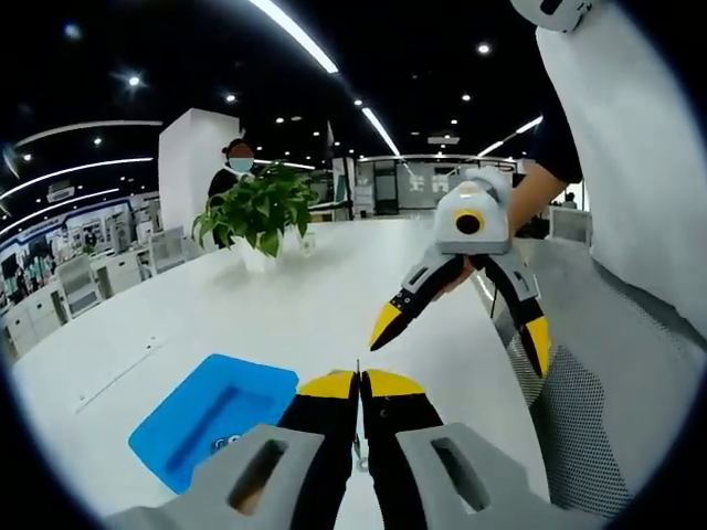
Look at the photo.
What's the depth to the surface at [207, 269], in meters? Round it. 0.77
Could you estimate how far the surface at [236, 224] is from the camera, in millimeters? 568
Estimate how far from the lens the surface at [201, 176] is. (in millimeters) 2509
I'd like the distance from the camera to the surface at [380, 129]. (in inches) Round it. 179
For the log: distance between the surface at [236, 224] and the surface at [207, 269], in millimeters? 346
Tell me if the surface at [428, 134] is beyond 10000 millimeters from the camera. No.
